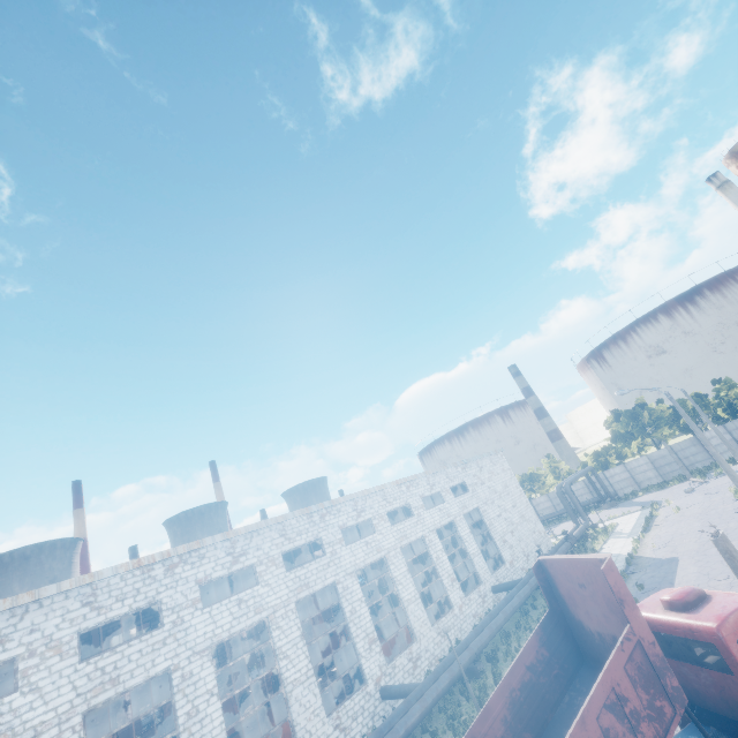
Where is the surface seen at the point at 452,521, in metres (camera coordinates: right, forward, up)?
(7.15, 31.55, -13.06)

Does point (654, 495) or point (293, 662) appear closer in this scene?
point (293, 662)

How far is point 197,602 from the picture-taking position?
16.8m

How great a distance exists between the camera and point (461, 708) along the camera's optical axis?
56.2ft

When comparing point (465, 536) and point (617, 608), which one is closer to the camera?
point (617, 608)

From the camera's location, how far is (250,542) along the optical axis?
19797 mm

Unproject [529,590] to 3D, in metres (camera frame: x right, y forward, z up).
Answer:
(11.14, 25.55, -15.37)

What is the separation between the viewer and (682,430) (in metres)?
50.7

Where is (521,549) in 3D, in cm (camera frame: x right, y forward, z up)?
(1473, 3556, -1739)

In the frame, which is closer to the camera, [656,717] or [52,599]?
[656,717]

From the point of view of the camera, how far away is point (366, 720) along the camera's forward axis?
18.6m

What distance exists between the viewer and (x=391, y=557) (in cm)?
2519

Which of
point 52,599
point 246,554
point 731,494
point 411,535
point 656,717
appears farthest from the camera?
point 731,494

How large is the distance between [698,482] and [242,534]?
46.1 m

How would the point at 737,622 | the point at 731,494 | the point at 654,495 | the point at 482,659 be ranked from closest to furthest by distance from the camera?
the point at 737,622, the point at 482,659, the point at 731,494, the point at 654,495

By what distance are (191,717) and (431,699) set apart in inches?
399

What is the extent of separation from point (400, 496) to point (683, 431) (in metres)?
45.5

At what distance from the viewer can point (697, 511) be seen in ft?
98.7

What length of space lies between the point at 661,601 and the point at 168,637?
1790 centimetres

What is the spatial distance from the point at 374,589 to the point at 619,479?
36.1 metres

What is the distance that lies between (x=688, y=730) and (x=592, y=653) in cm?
228

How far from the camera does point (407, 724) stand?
50.6 ft

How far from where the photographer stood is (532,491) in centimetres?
6100
